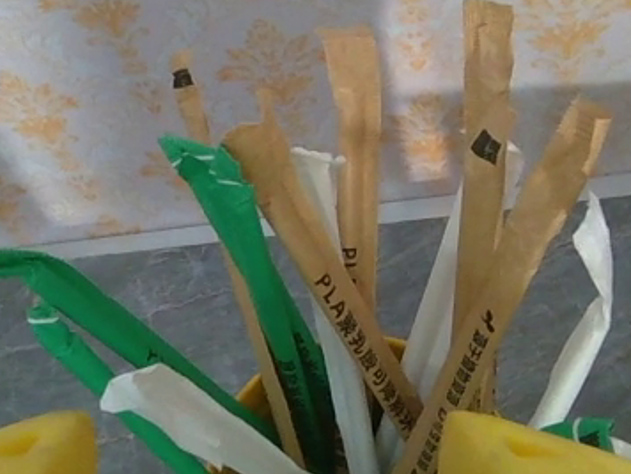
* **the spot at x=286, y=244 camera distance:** 18 centimetres
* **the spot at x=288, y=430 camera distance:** 23 centimetres
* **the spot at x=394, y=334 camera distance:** 36 centimetres
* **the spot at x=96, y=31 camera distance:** 33 centimetres
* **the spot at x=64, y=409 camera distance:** 38 centimetres
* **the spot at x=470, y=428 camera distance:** 9 centimetres
